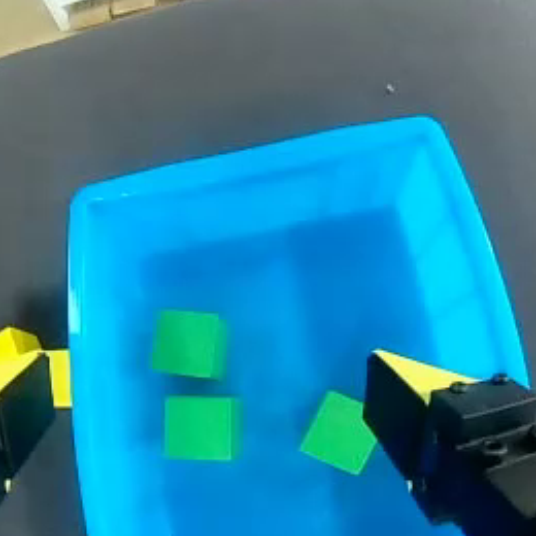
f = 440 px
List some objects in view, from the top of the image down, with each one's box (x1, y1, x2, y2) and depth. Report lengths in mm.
green cube: [150, 309, 229, 379], 190 mm
green cube: [301, 392, 377, 474], 158 mm
green cube: [163, 396, 241, 462], 170 mm

